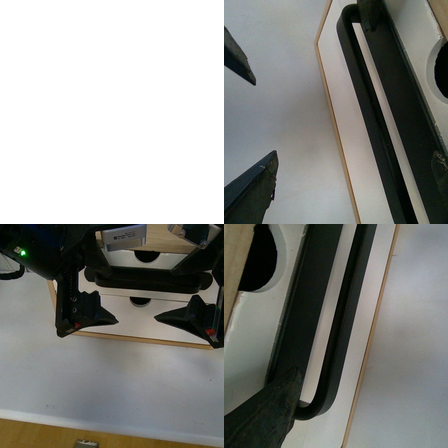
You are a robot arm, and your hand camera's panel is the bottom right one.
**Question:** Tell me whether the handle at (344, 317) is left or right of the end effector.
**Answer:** Looks like left.

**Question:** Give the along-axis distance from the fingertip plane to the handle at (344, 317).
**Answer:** Estimated 0.010 m.

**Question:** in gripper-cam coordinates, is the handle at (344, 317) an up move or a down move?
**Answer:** Shift up, then it points at the handle at (344, 317).

